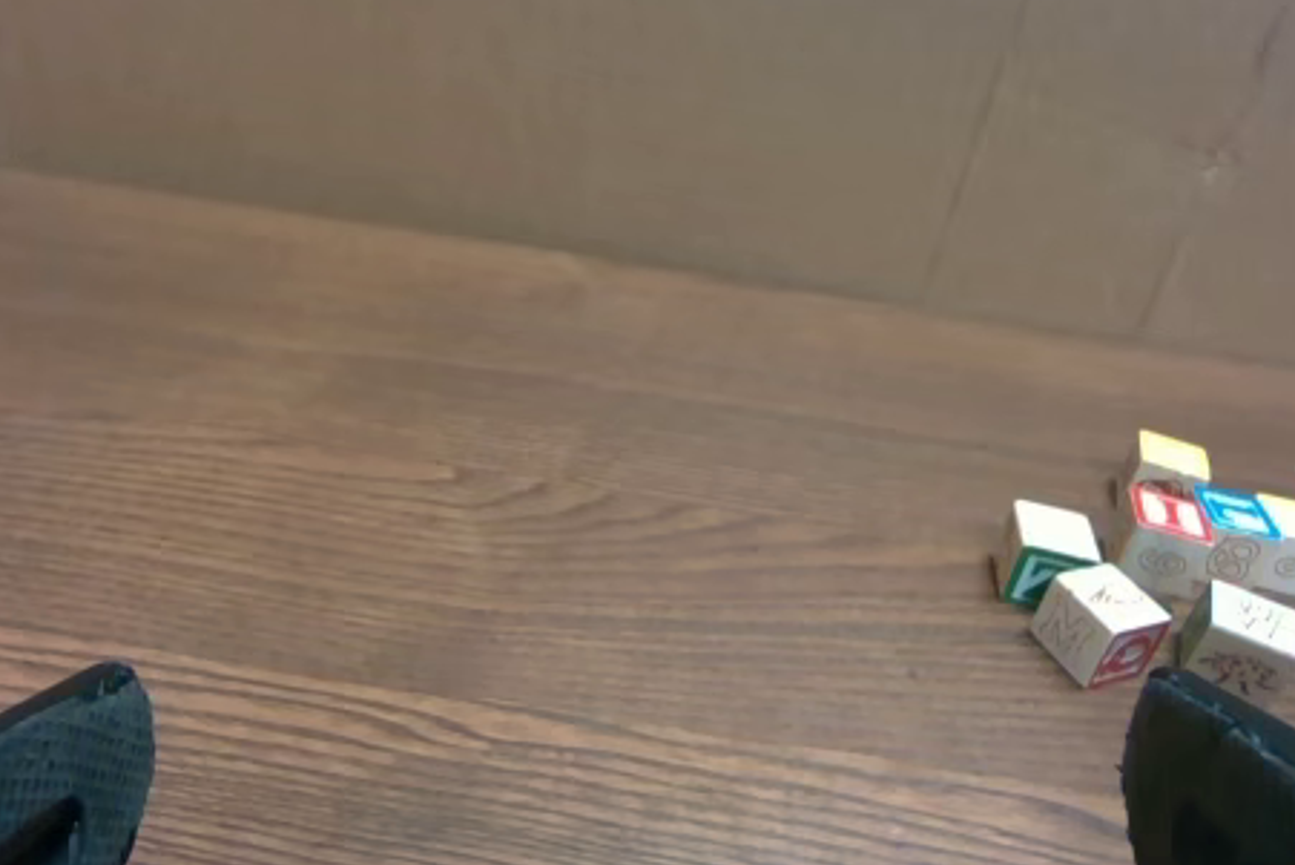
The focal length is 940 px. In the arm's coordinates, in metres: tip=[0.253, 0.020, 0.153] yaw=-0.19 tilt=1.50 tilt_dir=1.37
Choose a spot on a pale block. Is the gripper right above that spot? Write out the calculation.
Pale block: pixel (1241, 630)
Going straight down, the gripper lands: below the picture
Offset right in the picture ≈ 0.244 m
Offset up in the picture ≈ 0.179 m
Picture right, in the arm's axes = (cos(yaw), sin(yaw)) = (cos(-0.19), sin(-0.19)) = (0.982, -0.189)
Picture up, in the arm's axes = (-sin(yaw), cos(yaw)) = (0.189, 0.982)
Move = offset right · picture right + offset up · picture up = 0.244 · (0.982, -0.189) + 0.179 · (0.189, 0.982) = (0.273, 0.130) m
Goal = tip + move = (0.253, 0.020) + (0.273, 0.130) = (0.526, 0.150) m
Distance to move = √(0.273² + 0.130²) = 0.302 m
Lined up (within 0.02 m)? 0.302 ≥ 0.02, so no
